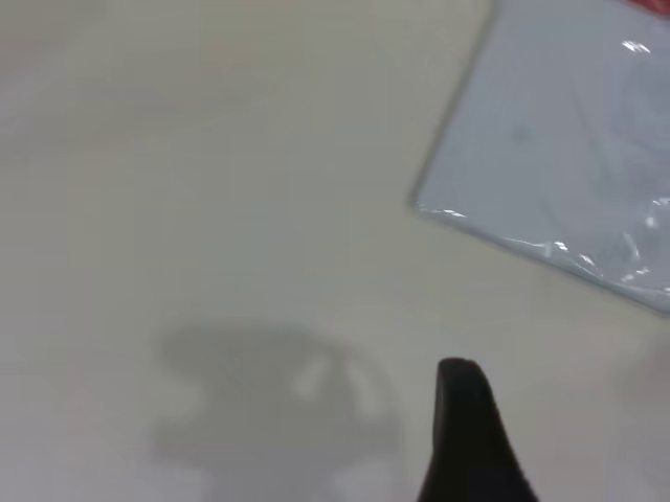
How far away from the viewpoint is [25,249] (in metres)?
0.44

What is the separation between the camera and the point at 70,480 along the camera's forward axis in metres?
0.42

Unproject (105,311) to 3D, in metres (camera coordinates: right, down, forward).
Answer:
(-0.161, 0.036, 0.438)

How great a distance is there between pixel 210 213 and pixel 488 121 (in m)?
0.22

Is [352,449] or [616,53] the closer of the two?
[352,449]

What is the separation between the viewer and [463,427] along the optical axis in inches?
3.85

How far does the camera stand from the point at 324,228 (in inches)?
18.21

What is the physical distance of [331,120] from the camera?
1.571ft

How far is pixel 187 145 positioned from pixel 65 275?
0.405ft

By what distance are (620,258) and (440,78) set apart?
0.19 meters

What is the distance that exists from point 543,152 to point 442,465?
435 millimetres

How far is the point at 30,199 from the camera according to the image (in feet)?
1.47

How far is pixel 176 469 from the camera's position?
0.42 m

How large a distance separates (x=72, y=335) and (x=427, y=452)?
0.827 feet

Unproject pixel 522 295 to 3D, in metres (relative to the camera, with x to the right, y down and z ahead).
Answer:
(0.131, 0.027, 0.466)

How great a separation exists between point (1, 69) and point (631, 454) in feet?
1.72

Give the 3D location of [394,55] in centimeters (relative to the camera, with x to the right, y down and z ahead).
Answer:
(4.0, -15.5, 49.3)

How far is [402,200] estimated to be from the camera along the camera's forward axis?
0.47m

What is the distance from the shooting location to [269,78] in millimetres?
481
